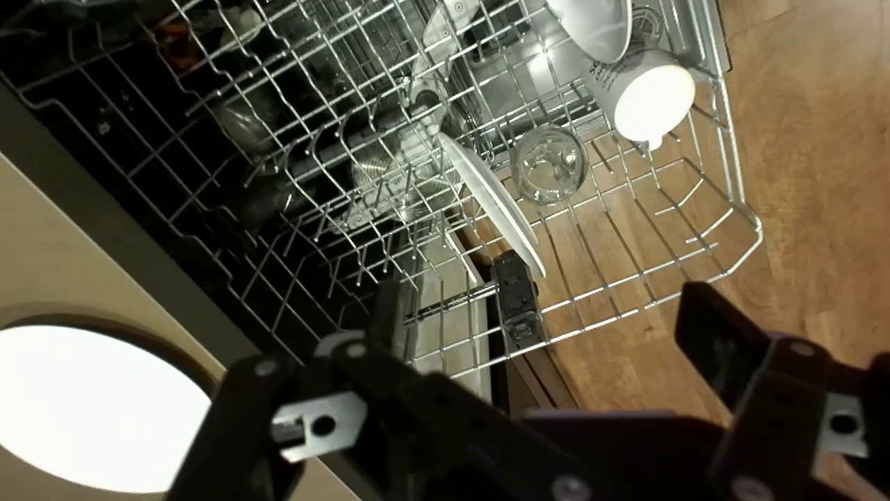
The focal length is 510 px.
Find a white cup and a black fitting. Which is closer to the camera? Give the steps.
White cup: pixel (653, 104), depth ~ 49.9 cm
Black fitting: pixel (517, 296), depth ~ 64.7 cm
Depths: 49.9 < 64.7
Answer: white cup
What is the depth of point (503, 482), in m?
0.07
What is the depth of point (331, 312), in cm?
73.9
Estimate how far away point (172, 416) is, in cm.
41.3
